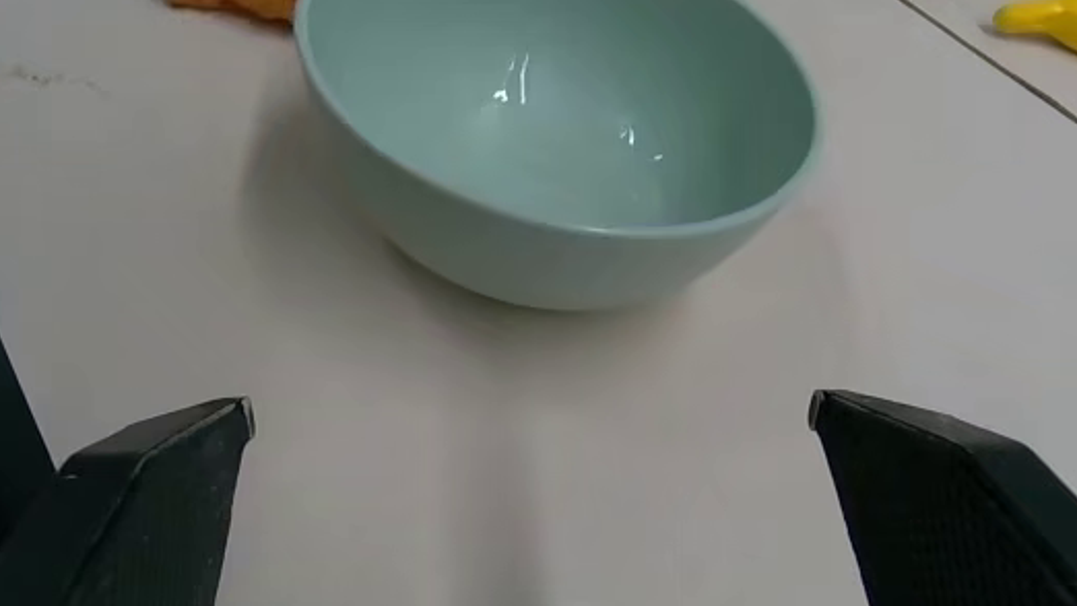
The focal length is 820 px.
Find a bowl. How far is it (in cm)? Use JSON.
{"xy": [566, 118], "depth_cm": 26.1}
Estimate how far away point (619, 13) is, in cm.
25.9
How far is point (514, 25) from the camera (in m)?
0.266
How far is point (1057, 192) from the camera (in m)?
0.308
